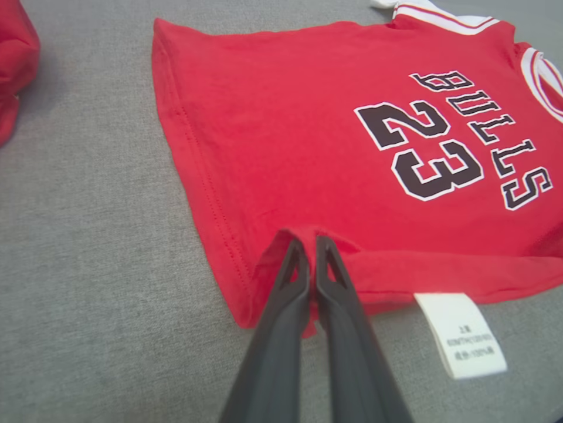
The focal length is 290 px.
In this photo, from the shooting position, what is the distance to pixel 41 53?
0.222 metres

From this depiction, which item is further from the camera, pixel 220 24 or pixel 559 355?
pixel 220 24

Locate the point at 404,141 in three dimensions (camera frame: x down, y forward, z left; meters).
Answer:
(-0.052, 0.209, -0.092)

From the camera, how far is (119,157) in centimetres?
18.6

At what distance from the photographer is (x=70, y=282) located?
0.495 ft

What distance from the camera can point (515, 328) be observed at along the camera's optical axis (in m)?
0.171

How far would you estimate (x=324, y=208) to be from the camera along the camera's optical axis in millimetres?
180

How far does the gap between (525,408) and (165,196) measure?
0.249 m

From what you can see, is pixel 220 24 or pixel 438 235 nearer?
pixel 438 235

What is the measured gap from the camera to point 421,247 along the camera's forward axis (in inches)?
6.98

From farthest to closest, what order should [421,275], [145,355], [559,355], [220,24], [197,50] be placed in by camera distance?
[220,24] > [197,50] > [559,355] > [145,355] > [421,275]

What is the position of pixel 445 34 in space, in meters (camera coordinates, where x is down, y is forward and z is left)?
(-0.189, 0.291, -0.174)

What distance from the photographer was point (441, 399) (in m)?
0.152

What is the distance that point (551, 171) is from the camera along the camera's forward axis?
0.217m

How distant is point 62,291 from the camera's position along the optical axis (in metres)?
0.149

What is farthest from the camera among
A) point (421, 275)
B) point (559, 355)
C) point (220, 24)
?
point (220, 24)

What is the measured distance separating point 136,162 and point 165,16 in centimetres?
16.3

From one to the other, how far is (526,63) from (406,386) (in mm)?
346

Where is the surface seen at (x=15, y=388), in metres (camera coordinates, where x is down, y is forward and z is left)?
(0.077, 0.130, 0.116)

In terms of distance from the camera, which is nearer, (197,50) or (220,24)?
(197,50)

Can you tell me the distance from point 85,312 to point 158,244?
4.6 cm

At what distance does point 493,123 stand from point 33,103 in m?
0.342

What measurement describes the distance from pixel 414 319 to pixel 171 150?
7.30 inches
